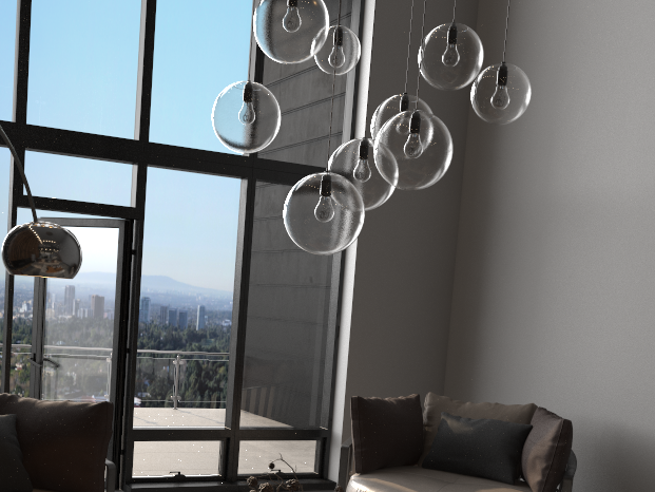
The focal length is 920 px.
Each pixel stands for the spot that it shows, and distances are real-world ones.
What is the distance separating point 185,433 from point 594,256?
3154mm

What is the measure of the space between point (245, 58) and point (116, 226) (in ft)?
5.27

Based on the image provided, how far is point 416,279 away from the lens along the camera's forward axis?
7.57 m

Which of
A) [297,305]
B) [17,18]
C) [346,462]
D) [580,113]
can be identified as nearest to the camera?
[346,462]

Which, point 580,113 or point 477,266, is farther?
point 477,266

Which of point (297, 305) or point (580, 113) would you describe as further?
point (297, 305)

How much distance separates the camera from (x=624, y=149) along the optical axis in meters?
6.36

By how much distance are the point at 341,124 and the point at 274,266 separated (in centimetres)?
126

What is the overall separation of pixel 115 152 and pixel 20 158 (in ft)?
2.16

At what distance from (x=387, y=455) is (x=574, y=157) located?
2.48 m

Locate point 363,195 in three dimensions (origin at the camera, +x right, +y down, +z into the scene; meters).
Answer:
(0.11, -0.16, 3.08)

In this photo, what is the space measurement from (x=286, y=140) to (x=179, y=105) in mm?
893

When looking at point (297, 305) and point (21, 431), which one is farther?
point (297, 305)

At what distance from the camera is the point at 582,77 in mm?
6777

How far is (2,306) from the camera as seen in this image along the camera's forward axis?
620 centimetres

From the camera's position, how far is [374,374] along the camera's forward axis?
7.36m

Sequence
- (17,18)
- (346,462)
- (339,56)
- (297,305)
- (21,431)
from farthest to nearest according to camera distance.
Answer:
1. (297,305)
2. (17,18)
3. (346,462)
4. (21,431)
5. (339,56)

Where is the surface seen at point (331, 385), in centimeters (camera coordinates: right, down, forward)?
(4, 112, 736)

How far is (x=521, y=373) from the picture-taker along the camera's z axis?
6.92 meters

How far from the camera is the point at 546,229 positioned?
6.89 m

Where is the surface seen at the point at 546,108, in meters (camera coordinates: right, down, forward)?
(1.58, -0.97, 7.05)

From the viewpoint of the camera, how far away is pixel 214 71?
7.03 meters

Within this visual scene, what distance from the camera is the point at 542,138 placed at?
23.1 ft
